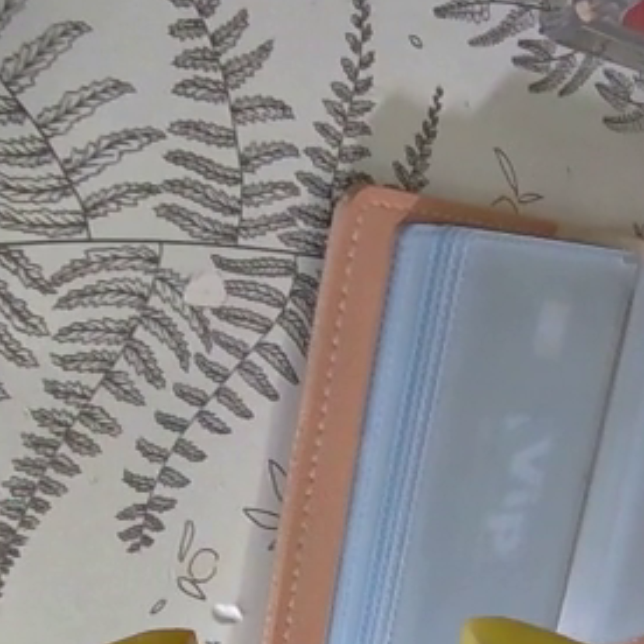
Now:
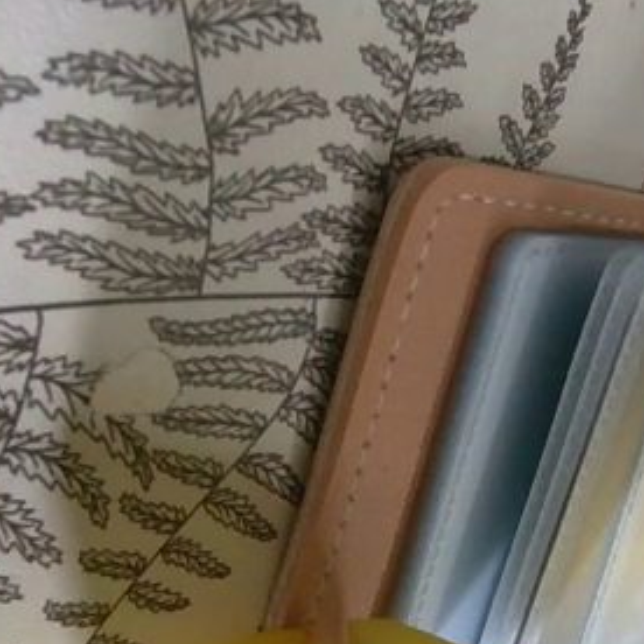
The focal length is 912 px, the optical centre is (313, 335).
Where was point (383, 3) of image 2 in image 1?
[325, 101]
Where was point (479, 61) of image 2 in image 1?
[378, 132]
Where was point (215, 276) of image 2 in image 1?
[244, 236]
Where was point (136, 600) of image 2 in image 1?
[201, 422]
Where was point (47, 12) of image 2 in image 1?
[171, 103]
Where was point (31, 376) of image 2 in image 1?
[156, 277]
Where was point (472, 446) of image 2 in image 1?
[389, 346]
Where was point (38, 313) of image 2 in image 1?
[160, 244]
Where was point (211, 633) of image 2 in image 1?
[242, 455]
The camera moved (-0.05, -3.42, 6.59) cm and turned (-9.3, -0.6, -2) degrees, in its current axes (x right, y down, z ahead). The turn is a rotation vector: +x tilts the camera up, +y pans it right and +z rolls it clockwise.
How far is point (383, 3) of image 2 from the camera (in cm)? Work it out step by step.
Same point in image 1: (325, 101)
Lens distortion: small
Corrected for the turn = (325, 101) rotated by (9.3, 0.6, 2) degrees = (347, -64)
Disparity in y = -64 - 3 = -67 px
Pixels from centre = -64 - 335 = -399 px
Depth = (focal length * move down - pixels from centre * move ahead) / disparity = (912 * (-3.42) - (-399) * 6.59) / (-67) = (-3119.04 - (-2629.41)) / (-67) = -489.63 / (-67) = 7.3 cm
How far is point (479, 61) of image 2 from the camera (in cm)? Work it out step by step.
Same point in image 1: (378, 132)
Lens distortion: small
Corrected for the turn = (378, 132) rotated by (9.3, 0.6, 2) degrees = (401, -28)
Disparity in y = -28 - 61 = -89 px
Pixels from centre = -28 - 335 = -363 px
Depth = (focal length * move down - pixels from centre * move ahead) / disparity = (912 * (-3.42) - (-363) * 6.59) / (-89) = (-3119.04 - (-2392.17)) / (-89) = -726.87 / (-89) = 8.2 cm
